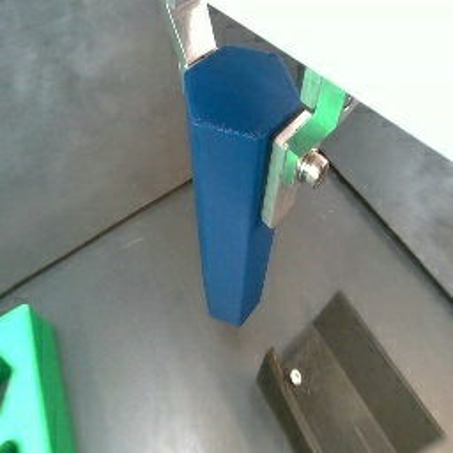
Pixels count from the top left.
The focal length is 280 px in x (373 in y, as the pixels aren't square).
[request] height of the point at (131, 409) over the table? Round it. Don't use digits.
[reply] zero inches
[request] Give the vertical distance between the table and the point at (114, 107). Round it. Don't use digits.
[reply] three inches
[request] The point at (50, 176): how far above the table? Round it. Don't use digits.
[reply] two inches
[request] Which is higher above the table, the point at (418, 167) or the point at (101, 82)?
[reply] the point at (101, 82)
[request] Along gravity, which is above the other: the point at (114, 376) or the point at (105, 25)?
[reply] the point at (105, 25)
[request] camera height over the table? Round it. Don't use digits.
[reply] twelve inches
